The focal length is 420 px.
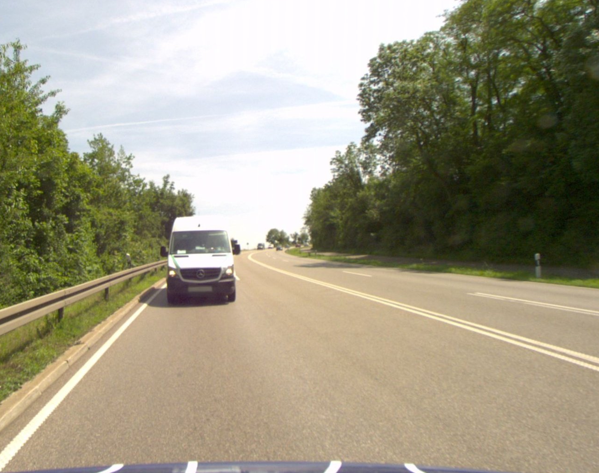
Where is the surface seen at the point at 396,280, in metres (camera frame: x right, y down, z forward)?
(3.76, 1.93, 19.72)

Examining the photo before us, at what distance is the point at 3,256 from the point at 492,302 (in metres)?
12.9

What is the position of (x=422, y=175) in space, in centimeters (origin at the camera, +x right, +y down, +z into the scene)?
(996, -528, 4145)

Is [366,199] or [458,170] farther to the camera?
[366,199]

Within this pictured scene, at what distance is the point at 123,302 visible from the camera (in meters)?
11.2

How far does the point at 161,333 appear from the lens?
7.87m

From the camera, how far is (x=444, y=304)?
12.5 metres

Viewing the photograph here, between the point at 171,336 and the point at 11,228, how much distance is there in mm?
5404

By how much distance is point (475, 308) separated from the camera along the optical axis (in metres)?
11.9

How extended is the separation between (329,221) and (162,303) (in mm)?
71464

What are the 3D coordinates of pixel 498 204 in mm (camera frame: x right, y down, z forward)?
(11906, -1977, 31196)

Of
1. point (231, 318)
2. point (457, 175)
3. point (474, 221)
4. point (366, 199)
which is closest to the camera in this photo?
point (231, 318)

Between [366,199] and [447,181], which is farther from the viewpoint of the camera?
[366,199]

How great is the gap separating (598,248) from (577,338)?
2025 centimetres

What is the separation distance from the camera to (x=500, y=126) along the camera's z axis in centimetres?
3466

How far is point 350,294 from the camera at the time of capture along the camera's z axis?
1480cm

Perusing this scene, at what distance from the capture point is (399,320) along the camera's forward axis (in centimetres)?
983

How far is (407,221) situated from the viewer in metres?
49.5

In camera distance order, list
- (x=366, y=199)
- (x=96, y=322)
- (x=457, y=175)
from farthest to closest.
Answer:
(x=366, y=199)
(x=457, y=175)
(x=96, y=322)

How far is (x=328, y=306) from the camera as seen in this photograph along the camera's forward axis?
39.1 ft

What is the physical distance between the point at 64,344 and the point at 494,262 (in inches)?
1220

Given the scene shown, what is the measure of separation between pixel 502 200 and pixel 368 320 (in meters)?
24.5

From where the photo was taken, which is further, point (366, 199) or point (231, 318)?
point (366, 199)
